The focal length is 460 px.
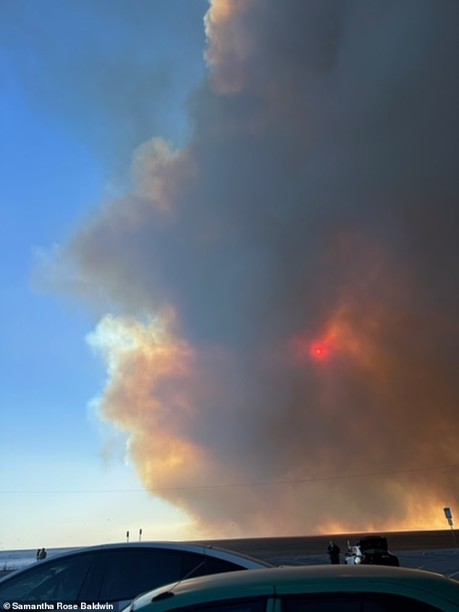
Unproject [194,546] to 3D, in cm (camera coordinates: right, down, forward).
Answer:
(-43, 292, 555)

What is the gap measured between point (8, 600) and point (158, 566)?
174cm

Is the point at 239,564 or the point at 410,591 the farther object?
the point at 239,564

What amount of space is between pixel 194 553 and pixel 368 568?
287cm

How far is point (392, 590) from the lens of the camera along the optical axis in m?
2.75

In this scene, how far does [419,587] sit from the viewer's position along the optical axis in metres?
2.78

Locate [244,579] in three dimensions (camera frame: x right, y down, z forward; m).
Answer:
(0.10, 1.80, 3.00)

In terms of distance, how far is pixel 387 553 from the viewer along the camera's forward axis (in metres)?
21.2

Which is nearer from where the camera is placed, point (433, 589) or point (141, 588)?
point (433, 589)

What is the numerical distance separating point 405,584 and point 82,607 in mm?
3749

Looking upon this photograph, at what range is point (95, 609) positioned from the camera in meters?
4.90

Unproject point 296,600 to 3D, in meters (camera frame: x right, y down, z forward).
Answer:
(0.40, 1.76, 2.73)

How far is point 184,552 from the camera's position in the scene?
17.6 ft

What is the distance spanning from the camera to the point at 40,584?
17.3 ft

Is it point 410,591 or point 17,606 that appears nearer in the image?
point 410,591

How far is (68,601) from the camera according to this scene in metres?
5.05

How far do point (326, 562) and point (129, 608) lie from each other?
30.4 m

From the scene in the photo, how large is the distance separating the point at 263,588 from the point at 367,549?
2168cm

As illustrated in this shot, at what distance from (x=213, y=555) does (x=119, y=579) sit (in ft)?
3.55

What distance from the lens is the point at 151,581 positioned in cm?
511

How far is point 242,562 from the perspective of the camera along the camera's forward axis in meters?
5.23
